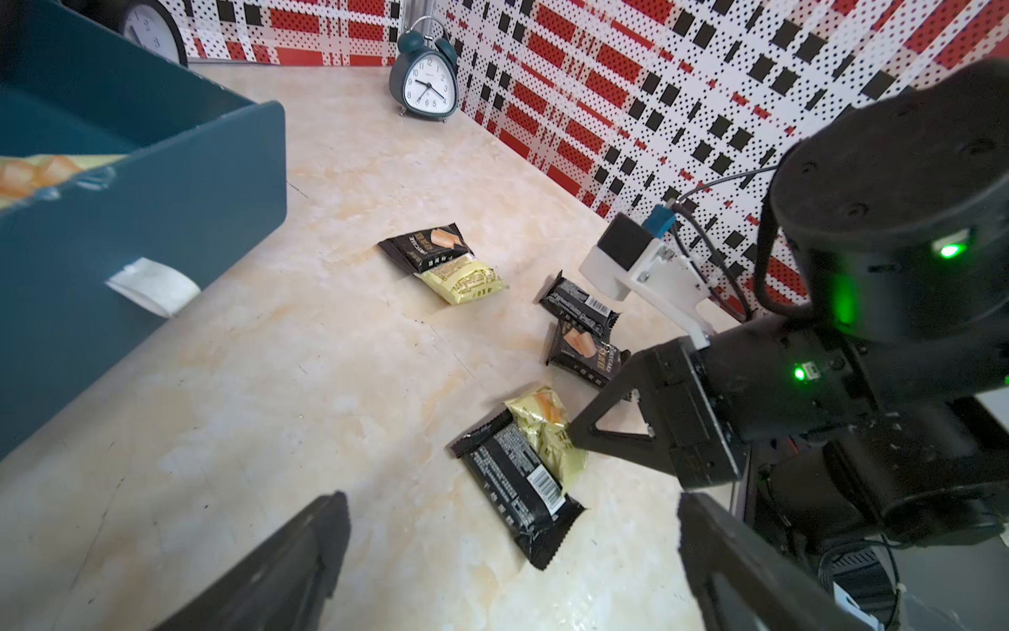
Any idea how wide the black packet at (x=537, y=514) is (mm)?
It's about 41 mm across.
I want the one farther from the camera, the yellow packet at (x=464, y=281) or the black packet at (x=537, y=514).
That's the yellow packet.
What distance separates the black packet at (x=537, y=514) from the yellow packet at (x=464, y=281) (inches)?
It's about 6.9 in.
